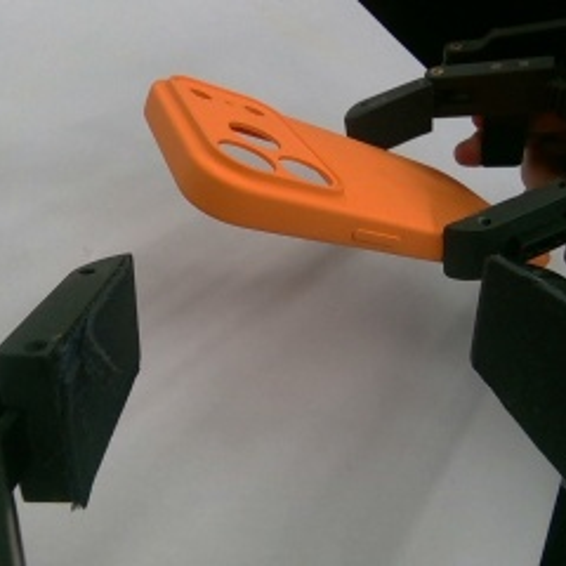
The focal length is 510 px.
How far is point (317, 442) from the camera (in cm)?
22.4
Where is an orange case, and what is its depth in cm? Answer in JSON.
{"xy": [277, 175], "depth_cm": 14.3}
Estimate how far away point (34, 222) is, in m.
0.21
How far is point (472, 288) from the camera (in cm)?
33.2
